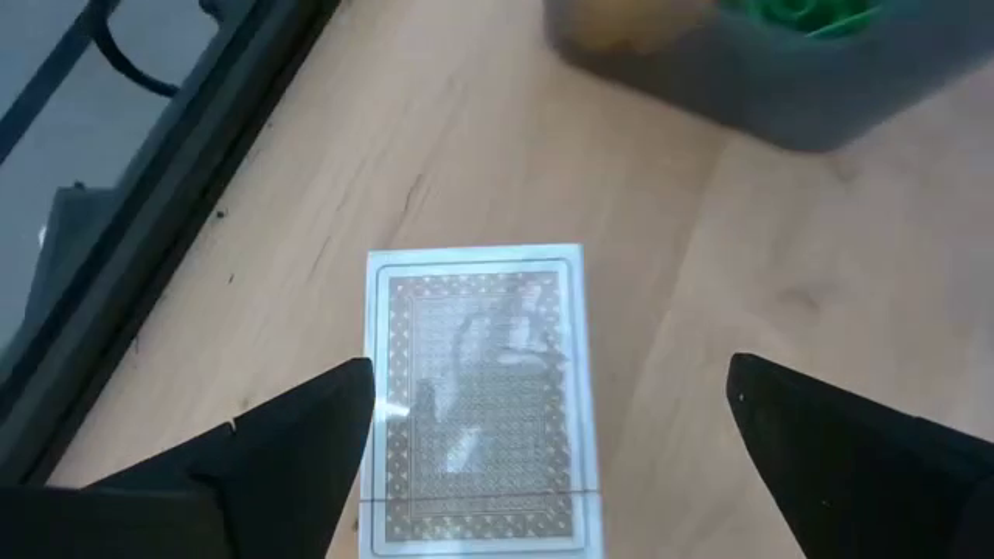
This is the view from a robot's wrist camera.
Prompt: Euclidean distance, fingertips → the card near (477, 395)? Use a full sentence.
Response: The distance from the fingertips to the card near (477, 395) is 3.8 centimetres.

